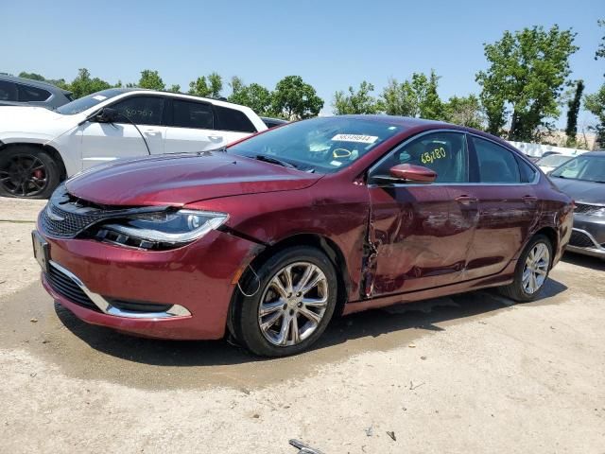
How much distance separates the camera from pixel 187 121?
8289 millimetres

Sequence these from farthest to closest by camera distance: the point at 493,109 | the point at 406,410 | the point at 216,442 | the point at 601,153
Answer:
the point at 493,109 > the point at 601,153 > the point at 406,410 > the point at 216,442

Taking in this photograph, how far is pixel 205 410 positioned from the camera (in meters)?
2.72

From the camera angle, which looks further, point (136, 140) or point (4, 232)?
point (136, 140)

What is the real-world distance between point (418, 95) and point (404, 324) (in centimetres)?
5110

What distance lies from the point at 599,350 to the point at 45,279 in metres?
4.21

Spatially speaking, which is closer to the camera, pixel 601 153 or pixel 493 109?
pixel 601 153

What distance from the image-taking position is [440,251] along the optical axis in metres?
4.14

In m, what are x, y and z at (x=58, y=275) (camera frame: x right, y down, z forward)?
(-1.43, 0.29, 3.15)

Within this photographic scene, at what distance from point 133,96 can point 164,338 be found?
568cm

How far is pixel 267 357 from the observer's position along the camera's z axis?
3357mm

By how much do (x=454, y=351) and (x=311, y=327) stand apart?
1170mm

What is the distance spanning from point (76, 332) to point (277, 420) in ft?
5.00

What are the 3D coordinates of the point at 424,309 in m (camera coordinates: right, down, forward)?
(1.10, 0.74, 4.82)

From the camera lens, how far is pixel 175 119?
8148 mm

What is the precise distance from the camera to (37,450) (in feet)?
7.50

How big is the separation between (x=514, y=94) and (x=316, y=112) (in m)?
25.0

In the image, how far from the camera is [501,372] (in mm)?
3668

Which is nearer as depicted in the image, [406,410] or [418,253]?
[406,410]

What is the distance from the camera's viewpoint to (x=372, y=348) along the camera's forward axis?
375 centimetres

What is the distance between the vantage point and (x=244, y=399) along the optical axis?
2869 mm

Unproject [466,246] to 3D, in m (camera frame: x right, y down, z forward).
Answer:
(1.34, 0.16, 4.38)

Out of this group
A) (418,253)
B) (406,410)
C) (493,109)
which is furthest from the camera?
(493,109)
